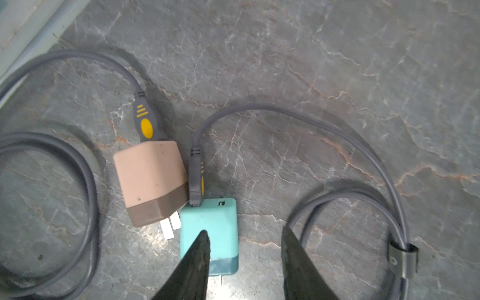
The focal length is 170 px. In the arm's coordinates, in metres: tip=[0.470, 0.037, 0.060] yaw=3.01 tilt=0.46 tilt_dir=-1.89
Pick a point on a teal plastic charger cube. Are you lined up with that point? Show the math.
Teal plastic charger cube: pixel (214, 217)
Where the gripper would land: (239, 220)
Error right in the picture ~ -0.018 m
Error up in the picture ~ 0.004 m
Picture right, in the arm's axes = (cos(yaw), sin(yaw)) = (cos(3.01), sin(3.01)) = (-0.991, 0.131)
Picture up, in the arm's axes = (-sin(yaw), cos(yaw)) = (-0.131, -0.991)
Move = error right * picture right + error up * picture up = -0.018 * (-0.991, 0.131) + 0.004 * (-0.131, -0.991) = (0.017, -0.006) m
Goal = tip + move = (0.470, 0.037) + (0.017, -0.006) = (0.487, 0.031) m
Distance to move = sqrt(0.017**2 + (-0.006)**2) = 0.018 m
Lined up (within 0.02 m)? 0.018 < 0.02, so yes
